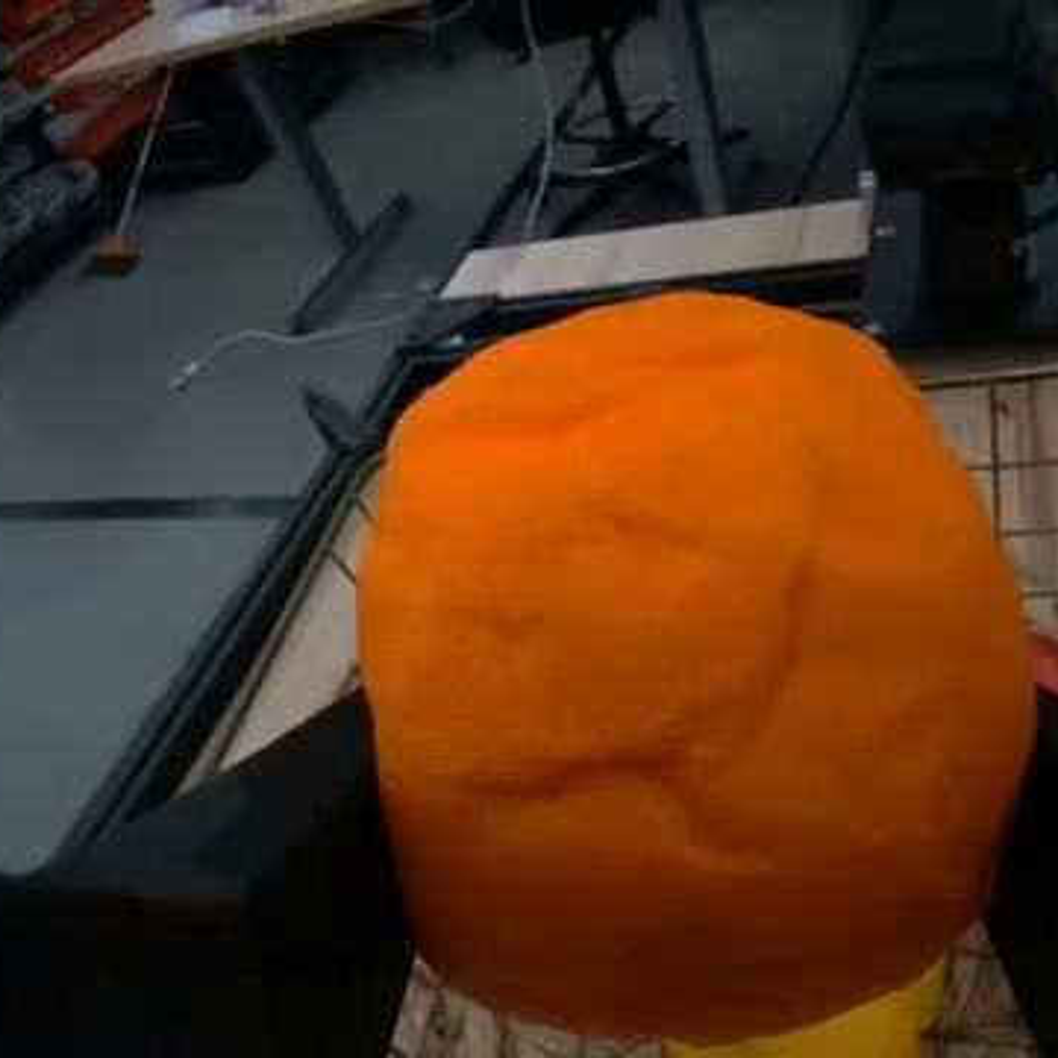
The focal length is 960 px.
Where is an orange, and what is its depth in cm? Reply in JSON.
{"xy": [695, 659], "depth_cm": 7.2}
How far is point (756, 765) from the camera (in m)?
0.072
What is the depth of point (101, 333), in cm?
314.0
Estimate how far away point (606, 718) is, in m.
0.072
